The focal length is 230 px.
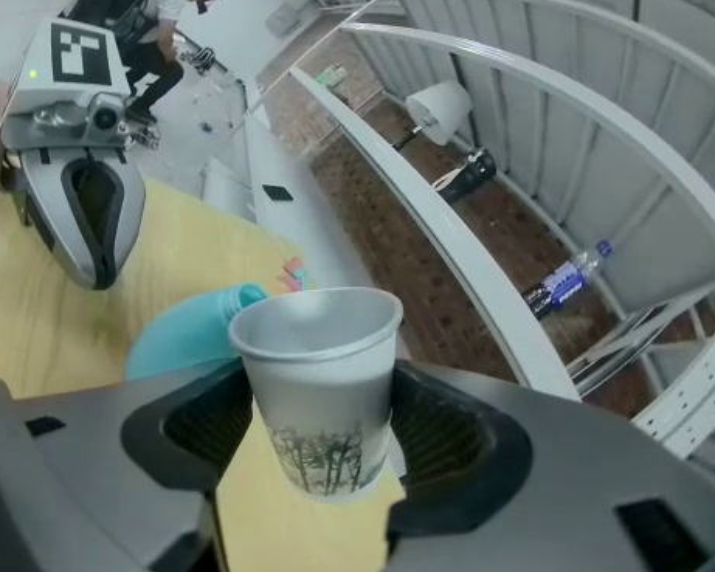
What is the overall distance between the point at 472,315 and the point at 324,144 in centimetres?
155.7

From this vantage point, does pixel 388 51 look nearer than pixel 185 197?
No

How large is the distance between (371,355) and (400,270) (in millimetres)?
1081

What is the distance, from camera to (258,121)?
45.95 inches

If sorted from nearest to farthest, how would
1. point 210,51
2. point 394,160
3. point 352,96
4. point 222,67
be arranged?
point 394,160
point 352,96
point 210,51
point 222,67

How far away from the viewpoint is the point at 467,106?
0.635 meters

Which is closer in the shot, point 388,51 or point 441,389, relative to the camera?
point 441,389

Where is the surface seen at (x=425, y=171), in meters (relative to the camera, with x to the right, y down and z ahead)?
(0.385, -0.607, 1.164)

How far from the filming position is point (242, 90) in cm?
317.0

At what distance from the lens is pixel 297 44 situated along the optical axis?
2978 mm

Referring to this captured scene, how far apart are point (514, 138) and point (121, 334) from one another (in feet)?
3.540

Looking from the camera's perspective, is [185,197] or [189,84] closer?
[185,197]

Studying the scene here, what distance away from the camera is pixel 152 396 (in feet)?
0.170

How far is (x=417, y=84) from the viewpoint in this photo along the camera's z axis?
900 millimetres

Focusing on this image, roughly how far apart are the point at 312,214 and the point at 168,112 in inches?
72.57

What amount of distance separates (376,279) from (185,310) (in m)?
1.091

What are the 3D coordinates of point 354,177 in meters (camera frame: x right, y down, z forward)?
(-0.008, -0.704, 1.423)

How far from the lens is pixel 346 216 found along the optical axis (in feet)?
4.534

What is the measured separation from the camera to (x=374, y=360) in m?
0.077

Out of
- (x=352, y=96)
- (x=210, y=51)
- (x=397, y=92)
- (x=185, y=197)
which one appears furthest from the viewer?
(x=210, y=51)

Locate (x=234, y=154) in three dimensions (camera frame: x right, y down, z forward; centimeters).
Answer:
(-98.2, -105.4, 153.8)

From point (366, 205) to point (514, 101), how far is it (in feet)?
3.016

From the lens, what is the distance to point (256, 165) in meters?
0.841
